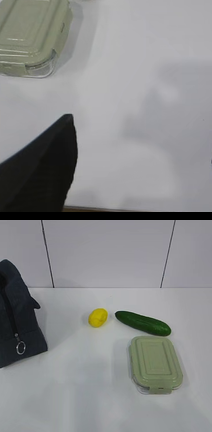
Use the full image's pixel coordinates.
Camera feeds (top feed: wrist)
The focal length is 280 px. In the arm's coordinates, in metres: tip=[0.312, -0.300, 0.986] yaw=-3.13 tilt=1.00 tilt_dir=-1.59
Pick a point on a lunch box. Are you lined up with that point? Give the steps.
Lunch box: pixel (24, 33)
Going straight down, the gripper lands at: (134, 207)
Offset right in the picture ≈ -0.151 m
Offset up in the picture ≈ 0.214 m
Picture right, in the arm's axes = (cos(yaw), sin(yaw)) = (cos(-3.13), sin(-3.13)) = (-1.000, -0.012)
Picture up, in the arm's axes = (-sin(yaw), cos(yaw)) = (0.012, -1.000)
Move = offset right × picture right + offset up × picture up = -0.151 × (-1.000, -0.012) + 0.214 × (0.012, -1.000) = (0.154, -0.212) m
New position = tip + move = (0.312, -0.300) + (0.154, -0.212) = (0.466, -0.512) m
Distance to move = √(0.154² + (-0.212)²) = 0.262 m
Lined up (within 0.02 m)? 0.262 ≥ 0.02, so no
